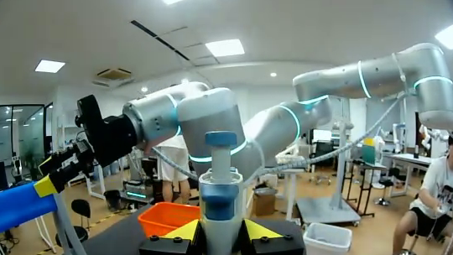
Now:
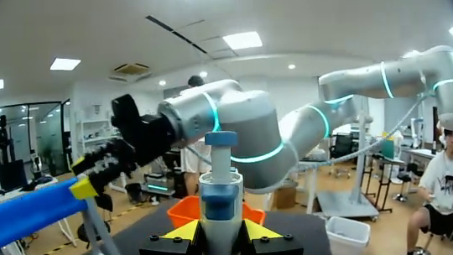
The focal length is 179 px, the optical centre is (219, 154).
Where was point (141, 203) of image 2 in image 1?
[119, 210]
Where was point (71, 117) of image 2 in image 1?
[53, 121]
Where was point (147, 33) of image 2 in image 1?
[130, 37]
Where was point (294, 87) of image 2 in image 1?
[275, 95]
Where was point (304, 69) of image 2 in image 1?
[285, 76]
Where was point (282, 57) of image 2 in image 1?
[264, 65]
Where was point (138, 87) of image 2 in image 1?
[121, 93]
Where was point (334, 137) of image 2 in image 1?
[314, 144]
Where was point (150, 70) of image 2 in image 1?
[133, 75]
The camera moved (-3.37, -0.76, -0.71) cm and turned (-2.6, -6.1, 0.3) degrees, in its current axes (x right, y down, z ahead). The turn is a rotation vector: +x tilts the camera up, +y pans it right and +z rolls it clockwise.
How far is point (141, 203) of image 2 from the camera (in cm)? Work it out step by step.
In image 1: (119, 210)
Lens distortion: too large to triangulate
Depth ≈ 246.0 cm
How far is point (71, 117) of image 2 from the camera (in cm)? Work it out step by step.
In image 1: (53, 121)
Lens distortion: too large to triangulate
Depth ≈ 339.0 cm
